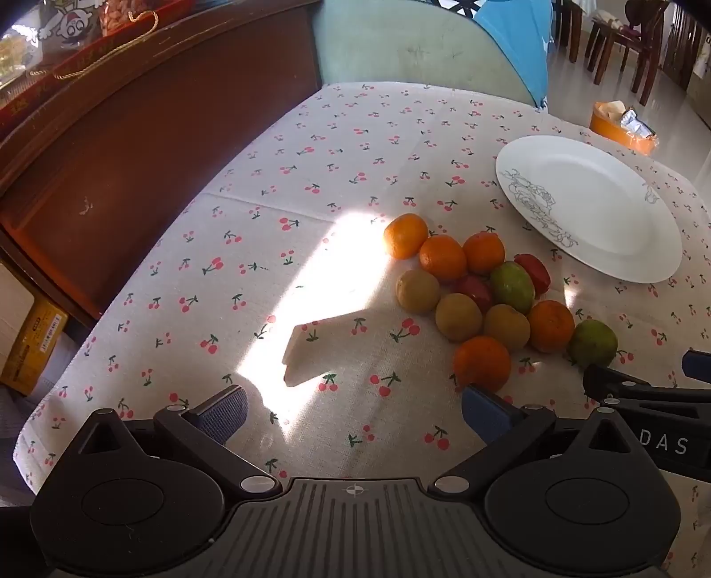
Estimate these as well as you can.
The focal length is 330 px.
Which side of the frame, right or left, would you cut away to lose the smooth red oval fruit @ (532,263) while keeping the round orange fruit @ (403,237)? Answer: Right.
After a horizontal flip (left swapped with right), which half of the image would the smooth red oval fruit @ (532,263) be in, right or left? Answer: Left.
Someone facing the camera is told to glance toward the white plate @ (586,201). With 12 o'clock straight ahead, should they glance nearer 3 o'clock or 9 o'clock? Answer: 9 o'clock.
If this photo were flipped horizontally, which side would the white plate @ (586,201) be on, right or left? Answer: Left.
